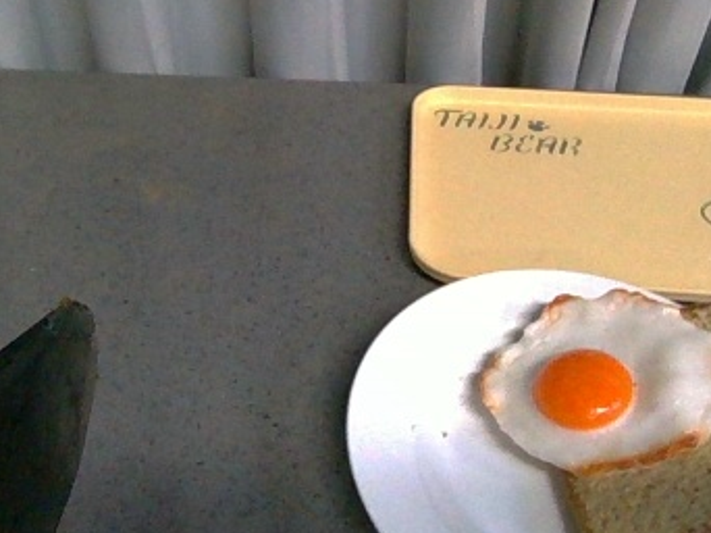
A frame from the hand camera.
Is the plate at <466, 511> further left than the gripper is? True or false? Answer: False.
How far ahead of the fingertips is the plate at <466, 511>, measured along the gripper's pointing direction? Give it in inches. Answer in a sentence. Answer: The approach-axis offset between the TCP and the plate at <466, 511> is 5.9 in.
